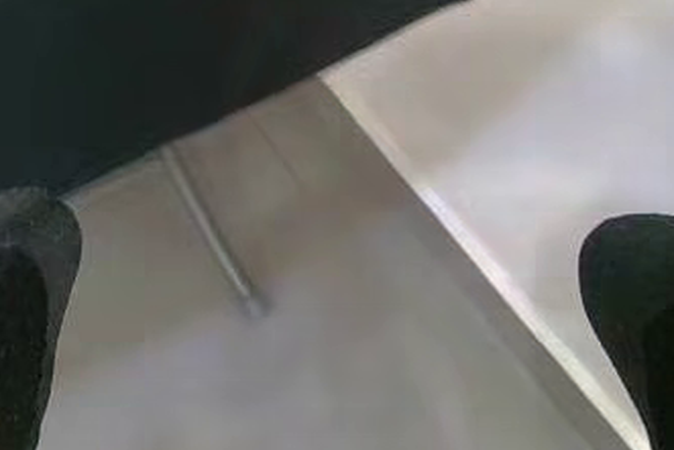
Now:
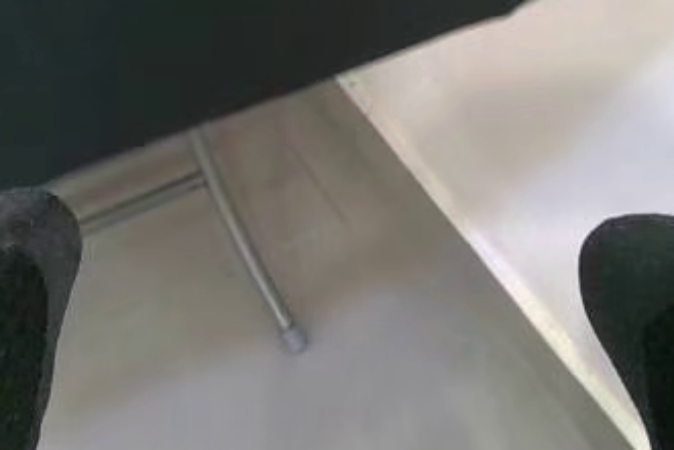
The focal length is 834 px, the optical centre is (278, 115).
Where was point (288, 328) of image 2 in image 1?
[248, 297]
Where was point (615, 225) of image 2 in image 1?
on the gripper
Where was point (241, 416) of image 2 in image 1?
[206, 382]
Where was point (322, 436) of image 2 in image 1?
[288, 396]
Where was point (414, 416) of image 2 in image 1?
[376, 369]
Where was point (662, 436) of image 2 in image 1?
on the gripper
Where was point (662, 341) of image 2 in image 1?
on the gripper
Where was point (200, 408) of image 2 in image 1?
[165, 378]
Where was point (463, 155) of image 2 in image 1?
[413, 110]
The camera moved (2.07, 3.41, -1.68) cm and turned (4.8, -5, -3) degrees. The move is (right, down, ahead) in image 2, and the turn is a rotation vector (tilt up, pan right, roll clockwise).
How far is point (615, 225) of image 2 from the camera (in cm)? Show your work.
In image 1: it moves with the camera, so can't triangulate
Estimated depth ≈ 9.7 cm
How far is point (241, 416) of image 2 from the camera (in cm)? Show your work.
In image 1: (206, 382)
Lens distortion: small
Corrected for the turn = (206, 382) rotated by (-4.8, 5, 3) degrees = (262, 458)
Shift in y = 458 − 416 = 42 px
Pixels from centre = 458 − 115 = 343 px
Depth = (focal length × move down − pixels from centre × move ahead) / shift = (834 × 3.41 − 343 × (-1.68)) / 42 = (2843.94 − (-576.24)) / 42 = 3420.18 / 42 = 81.4 cm
